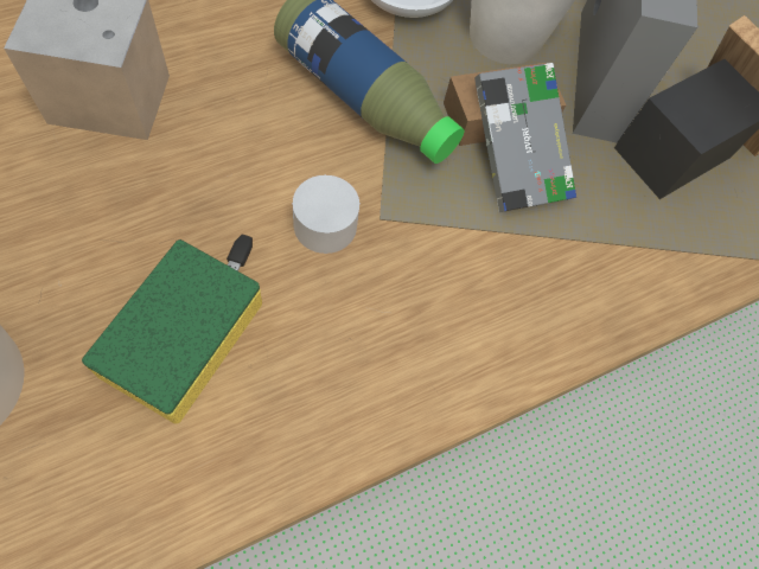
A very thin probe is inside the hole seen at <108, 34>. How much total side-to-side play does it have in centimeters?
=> roughly 0.7 centimetres
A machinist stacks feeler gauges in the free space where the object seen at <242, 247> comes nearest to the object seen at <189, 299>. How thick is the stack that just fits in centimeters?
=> roughly 0.5 centimetres
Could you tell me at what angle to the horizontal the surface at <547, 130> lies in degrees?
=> roughly 26°
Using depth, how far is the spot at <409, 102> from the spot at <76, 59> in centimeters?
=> roughly 20.7 centimetres
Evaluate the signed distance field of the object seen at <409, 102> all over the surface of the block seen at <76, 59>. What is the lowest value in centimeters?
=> roughly 7.9 centimetres
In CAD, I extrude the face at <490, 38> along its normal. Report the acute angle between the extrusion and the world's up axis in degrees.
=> roughly 80°
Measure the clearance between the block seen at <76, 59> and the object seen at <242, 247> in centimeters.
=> roughly 10.2 centimetres
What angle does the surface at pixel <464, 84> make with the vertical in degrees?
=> roughly 90°
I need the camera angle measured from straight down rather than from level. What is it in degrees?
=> roughly 25°
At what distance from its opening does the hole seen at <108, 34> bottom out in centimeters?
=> roughly 0.6 centimetres
